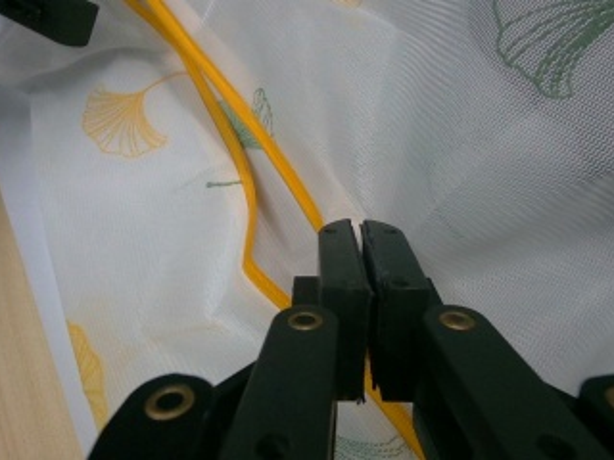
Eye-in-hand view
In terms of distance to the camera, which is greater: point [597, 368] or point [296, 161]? point [296, 161]
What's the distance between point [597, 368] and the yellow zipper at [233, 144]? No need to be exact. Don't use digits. one hundred fifty-two millimetres
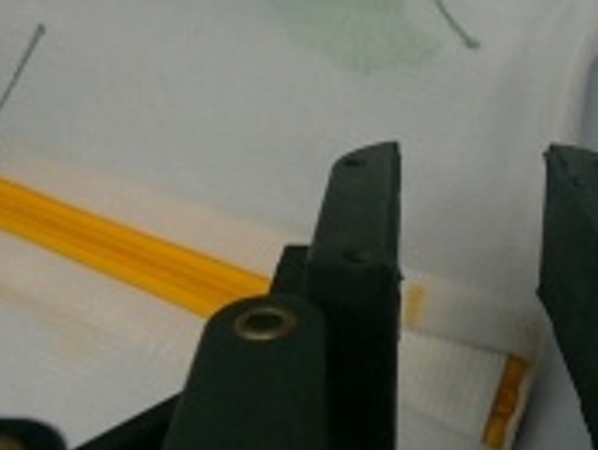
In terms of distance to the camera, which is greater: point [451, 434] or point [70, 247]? point [70, 247]
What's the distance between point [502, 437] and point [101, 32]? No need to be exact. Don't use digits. one hundred thirty-two millimetres
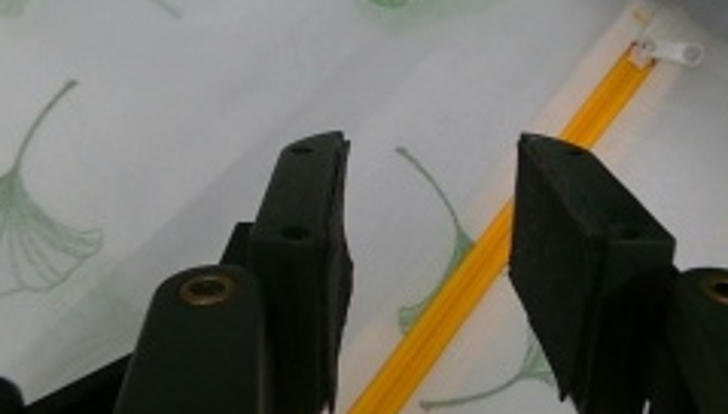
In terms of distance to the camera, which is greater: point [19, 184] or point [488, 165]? point [488, 165]
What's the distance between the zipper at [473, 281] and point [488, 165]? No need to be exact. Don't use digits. thirty-nine millimetres
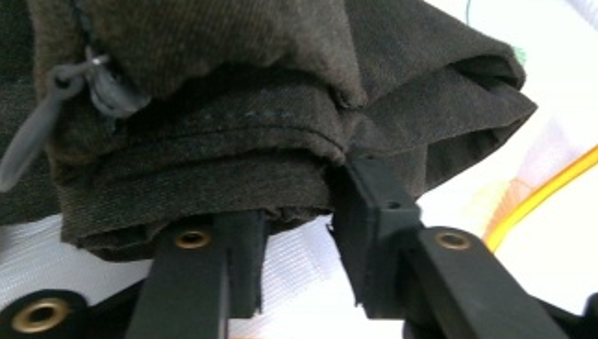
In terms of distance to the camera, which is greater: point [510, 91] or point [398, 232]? point [510, 91]
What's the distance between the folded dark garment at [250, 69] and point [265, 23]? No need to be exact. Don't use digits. ten millimetres
